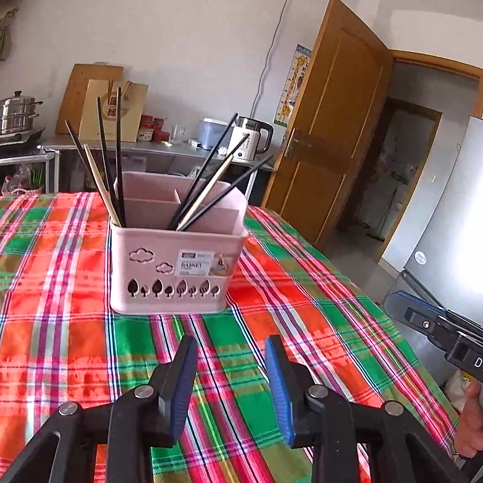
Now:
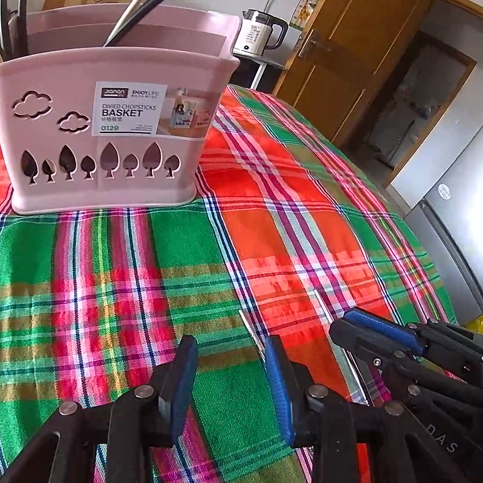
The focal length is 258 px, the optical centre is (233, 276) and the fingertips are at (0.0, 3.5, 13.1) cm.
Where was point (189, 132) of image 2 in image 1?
[225, 274]
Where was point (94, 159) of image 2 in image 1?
[173, 287]
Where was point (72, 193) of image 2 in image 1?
[156, 304]
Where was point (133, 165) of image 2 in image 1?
[193, 291]
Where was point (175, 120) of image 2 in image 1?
[218, 268]
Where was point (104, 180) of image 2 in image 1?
[177, 298]
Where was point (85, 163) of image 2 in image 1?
[168, 289]
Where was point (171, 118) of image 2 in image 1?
[216, 267]
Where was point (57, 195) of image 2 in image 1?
[147, 305]
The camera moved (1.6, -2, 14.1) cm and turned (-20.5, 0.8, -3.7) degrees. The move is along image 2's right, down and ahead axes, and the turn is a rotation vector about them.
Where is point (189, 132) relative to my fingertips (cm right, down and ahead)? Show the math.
In image 1: (225, 274)
Lens distortion: too large to triangulate
Depth by eye ~ 13.6 cm
Right of the camera ~ -2.6 cm
Down from the camera ~ -8.6 cm
From the fingertips = (right, down, depth) - fingertips = (-2.6, -8.6, 13.6) - (0.0, 3.5, 13.1) = (-2.6, -12.1, 0.5) cm
Between the fingers? no
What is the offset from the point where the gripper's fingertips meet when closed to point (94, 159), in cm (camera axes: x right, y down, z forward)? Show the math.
In image 1: (173, 287)
Lens distortion: too large to triangulate
Depth by eye ~ 13.0 cm
Right of the camera ~ -8.5 cm
Down from the camera ~ -7.2 cm
From the fingertips = (right, down, depth) - fingertips = (-8.5, -7.2, 13.0) - (0.0, 3.5, 13.1) = (-8.5, -10.7, -0.1) cm
Between the fingers? no
